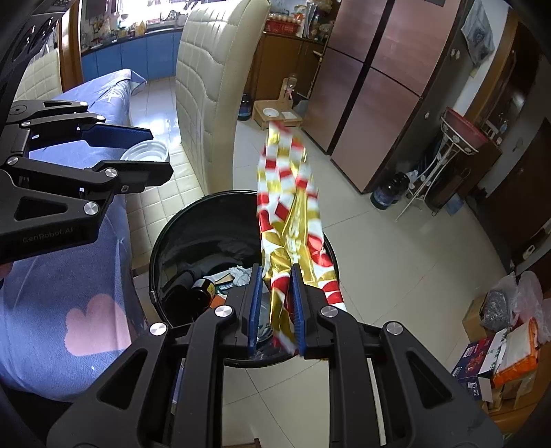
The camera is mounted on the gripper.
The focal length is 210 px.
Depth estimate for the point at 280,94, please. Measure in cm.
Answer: That's 164 cm.
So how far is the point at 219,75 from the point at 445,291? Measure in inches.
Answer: roughly 65 in
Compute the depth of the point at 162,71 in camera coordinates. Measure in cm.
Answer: About 209 cm from the camera.
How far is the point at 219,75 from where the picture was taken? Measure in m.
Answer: 0.25 m or so.
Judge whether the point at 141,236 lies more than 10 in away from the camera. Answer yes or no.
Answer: yes
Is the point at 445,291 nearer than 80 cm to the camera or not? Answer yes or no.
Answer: no
